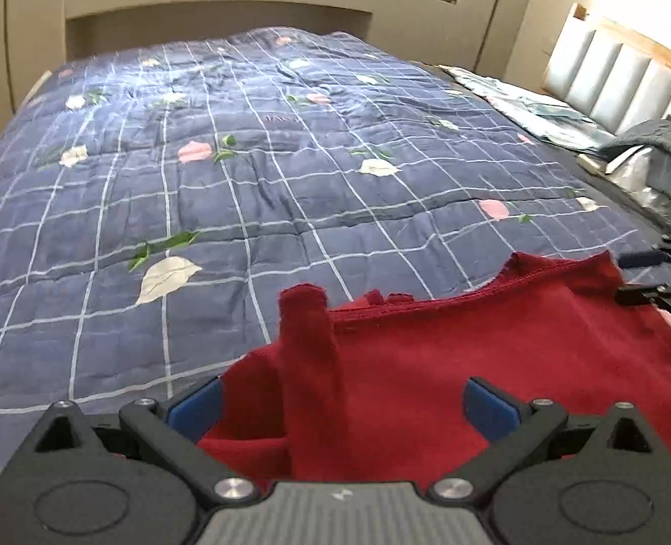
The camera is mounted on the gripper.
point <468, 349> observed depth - 24.4cm.
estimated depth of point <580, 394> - 22.2cm.
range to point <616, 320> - 28.8cm.
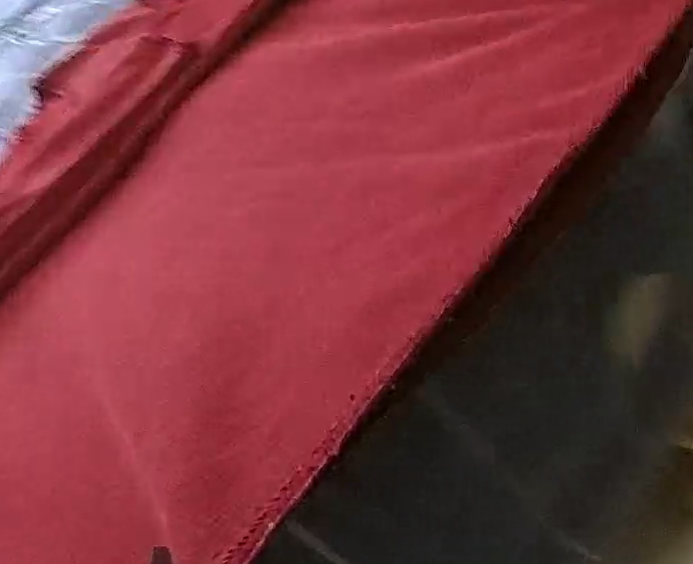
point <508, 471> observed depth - 24.2cm.
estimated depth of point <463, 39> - 33.2cm.
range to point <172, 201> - 35.9cm.
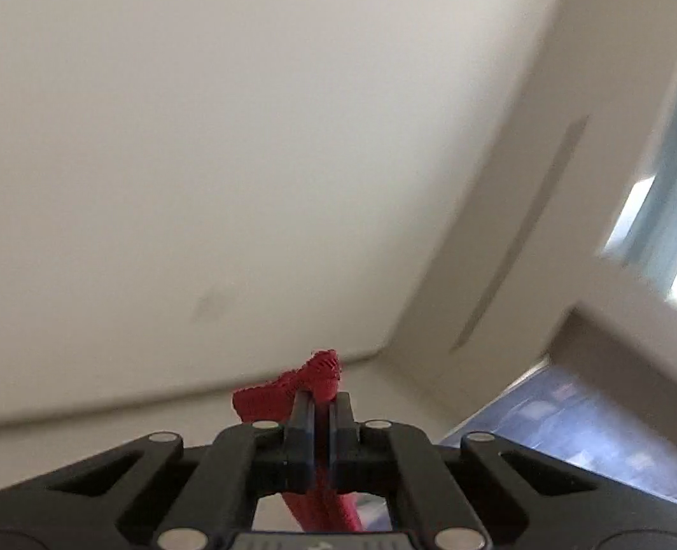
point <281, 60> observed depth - 90.0cm.
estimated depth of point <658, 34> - 127.3cm.
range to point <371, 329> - 180.0cm.
